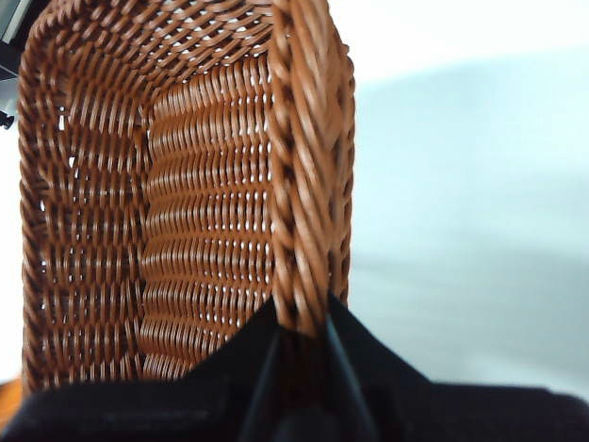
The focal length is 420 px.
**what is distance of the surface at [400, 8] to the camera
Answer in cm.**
The surface at [400, 8] appears at a camera distance of 38.8 cm.

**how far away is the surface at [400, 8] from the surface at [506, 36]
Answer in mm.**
A straight line from the surface at [506, 36] to the surface at [400, 8] would be 108 mm long.

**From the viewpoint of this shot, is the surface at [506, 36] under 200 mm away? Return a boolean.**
false

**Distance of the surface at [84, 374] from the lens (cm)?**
The distance from the camera to the surface at [84, 374] is 22.1 cm.

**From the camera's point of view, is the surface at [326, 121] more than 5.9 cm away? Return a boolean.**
true

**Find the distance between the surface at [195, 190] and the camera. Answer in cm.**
In camera coordinates, the surface at [195, 190] has a depth of 22.1 cm.

